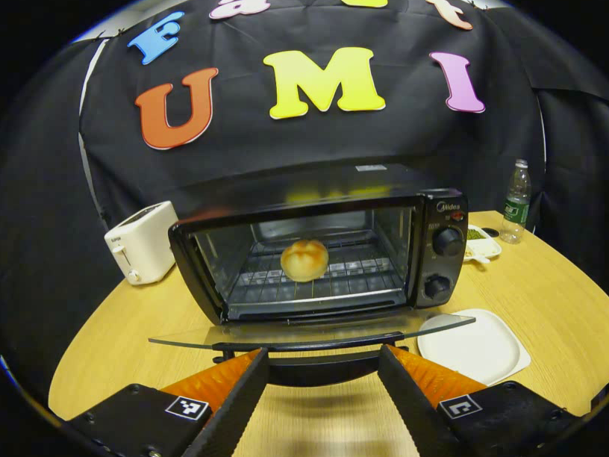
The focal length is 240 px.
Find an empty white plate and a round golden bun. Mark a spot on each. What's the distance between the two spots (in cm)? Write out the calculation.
Empty white plate: pixel (475, 346), depth ≈ 22.9 cm
Round golden bun: pixel (304, 260), depth ≈ 31.1 cm
Offset across the image ≈ 24.4 cm
Depth offset = 31.1 - 22.9 = 8.2 cm
Straight-line distance = √(offset across the image² + depth offset²) = √(24.4² + 8.2²) = 25.7 cm
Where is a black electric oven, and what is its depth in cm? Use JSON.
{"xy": [442, 246], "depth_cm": 22.4}
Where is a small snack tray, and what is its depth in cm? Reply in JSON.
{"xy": [483, 244], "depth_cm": 40.7}
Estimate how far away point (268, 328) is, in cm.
30.6
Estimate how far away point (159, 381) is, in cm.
21.7
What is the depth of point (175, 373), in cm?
23.5
